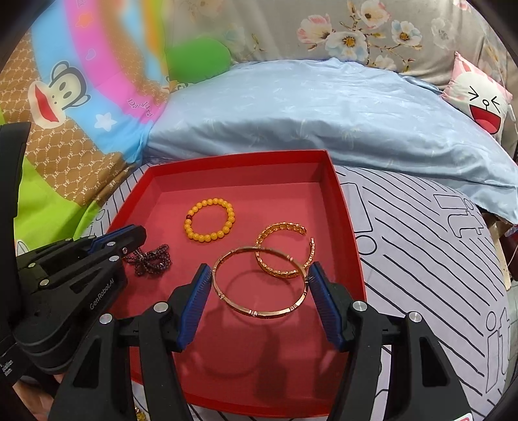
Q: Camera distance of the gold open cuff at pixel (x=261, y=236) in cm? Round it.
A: Depth: 20 centimetres.
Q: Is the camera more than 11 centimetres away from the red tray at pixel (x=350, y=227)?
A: yep
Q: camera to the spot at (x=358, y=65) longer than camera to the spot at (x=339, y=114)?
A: yep
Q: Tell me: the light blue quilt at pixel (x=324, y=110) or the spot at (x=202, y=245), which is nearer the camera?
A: The spot at (x=202, y=245) is in front.
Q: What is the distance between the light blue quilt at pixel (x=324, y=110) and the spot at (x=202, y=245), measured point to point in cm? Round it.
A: Around 32 centimetres.
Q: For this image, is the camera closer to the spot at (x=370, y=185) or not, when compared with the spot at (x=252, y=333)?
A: nope
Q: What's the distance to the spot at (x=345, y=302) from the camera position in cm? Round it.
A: The spot at (x=345, y=302) sits about 8 centimetres away.
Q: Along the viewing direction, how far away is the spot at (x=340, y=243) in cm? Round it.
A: About 16 centimetres from the camera.
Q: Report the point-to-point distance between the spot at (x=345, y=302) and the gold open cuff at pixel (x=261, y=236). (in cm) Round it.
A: It's about 13 centimetres.
